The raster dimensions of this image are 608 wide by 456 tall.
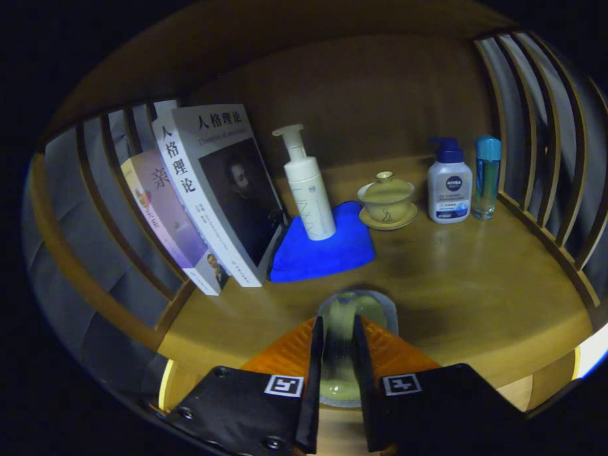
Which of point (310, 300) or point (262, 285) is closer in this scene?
point (310, 300)

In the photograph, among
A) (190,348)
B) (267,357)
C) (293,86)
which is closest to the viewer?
(267,357)

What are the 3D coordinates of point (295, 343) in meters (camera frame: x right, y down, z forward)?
(-0.007, 0.069, 0.100)

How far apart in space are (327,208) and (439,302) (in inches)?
7.40

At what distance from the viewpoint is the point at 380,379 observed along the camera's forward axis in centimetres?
5.7

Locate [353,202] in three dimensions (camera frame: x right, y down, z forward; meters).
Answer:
(0.082, -0.050, 0.358)

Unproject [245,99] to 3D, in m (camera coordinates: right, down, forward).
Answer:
(-0.107, -0.239, 0.286)

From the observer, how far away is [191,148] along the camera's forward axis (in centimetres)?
18.2

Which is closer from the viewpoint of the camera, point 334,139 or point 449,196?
point 449,196

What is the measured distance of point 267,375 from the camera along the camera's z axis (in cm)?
6.3

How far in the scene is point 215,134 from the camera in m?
0.216

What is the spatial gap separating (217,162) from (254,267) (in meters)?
0.151

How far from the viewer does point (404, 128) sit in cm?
26.8

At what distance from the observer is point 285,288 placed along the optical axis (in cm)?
25.6

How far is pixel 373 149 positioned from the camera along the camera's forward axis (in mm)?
302

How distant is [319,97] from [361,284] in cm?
30.3

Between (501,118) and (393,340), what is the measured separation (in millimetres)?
364

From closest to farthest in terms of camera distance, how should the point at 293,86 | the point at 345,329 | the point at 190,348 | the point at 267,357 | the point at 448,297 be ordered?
the point at 267,357 < the point at 345,329 < the point at 448,297 < the point at 190,348 < the point at 293,86

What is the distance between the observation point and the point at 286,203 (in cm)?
39.4

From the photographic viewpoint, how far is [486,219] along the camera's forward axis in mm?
233

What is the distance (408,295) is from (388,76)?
337 millimetres

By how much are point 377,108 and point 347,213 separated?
7.64 inches

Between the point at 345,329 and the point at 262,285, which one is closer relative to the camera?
the point at 345,329
